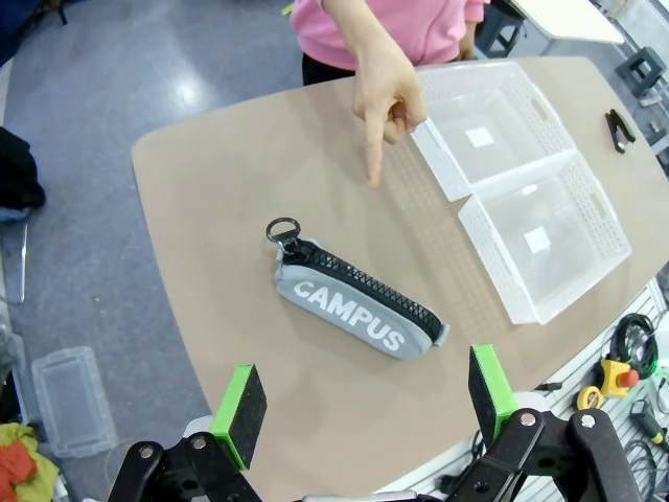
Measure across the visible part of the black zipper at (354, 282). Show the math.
True size ≈ 20.3 cm
Edge pixels: (286, 246), (441, 328)
Apparent size = sqrt((441 - 286)^2 + (328 - 246)^2) = 175 px
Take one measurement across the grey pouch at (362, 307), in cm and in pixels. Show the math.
True size ≈ 20.5 cm
Edge pixels: (279, 252), (427, 351)
Apparent size = sqrt((427 - 279)^2 + (351 - 252)^2) = 178 px
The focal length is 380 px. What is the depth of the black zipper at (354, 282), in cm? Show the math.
Depth = focal length * true size / apparent size = 380 * 20.3 / 175 = 44.1 cm
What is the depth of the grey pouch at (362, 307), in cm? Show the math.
Depth = focal length * true size / apparent size = 380 * 20.5 / 178 = 43.8 cm
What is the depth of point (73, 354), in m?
1.17
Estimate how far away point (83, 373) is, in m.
1.16
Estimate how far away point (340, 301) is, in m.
0.44
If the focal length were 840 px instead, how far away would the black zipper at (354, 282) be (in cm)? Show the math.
Depth = focal length * true size / apparent size = 840 * 20.3 / 175 = 97.4 cm
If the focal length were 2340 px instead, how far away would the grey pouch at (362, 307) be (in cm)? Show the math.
Depth = focal length * true size / apparent size = 2340 * 20.5 / 178 = 269.5 cm
